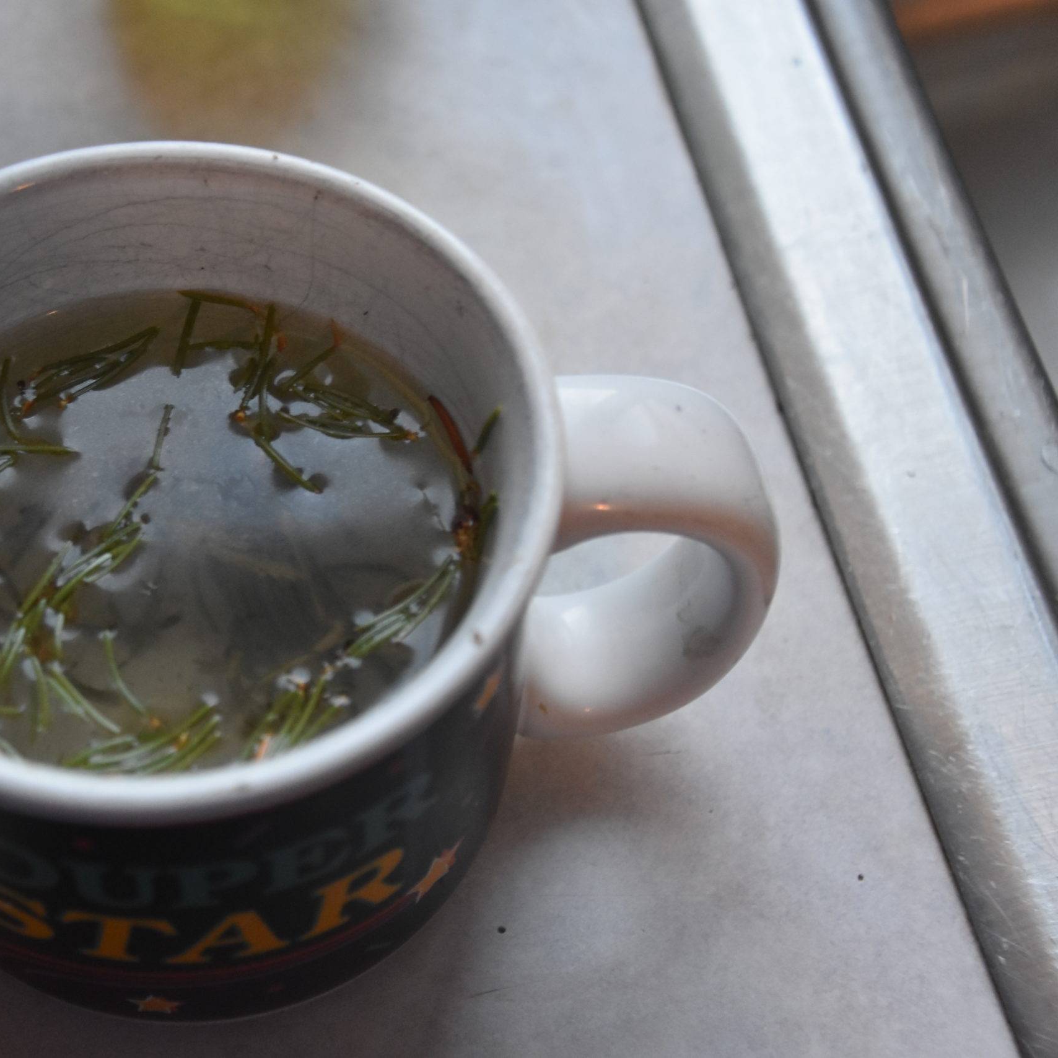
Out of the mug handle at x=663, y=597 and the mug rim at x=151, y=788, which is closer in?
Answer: mug rim
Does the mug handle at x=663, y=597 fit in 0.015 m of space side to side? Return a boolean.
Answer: False
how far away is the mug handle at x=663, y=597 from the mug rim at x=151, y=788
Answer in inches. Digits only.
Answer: 4.0
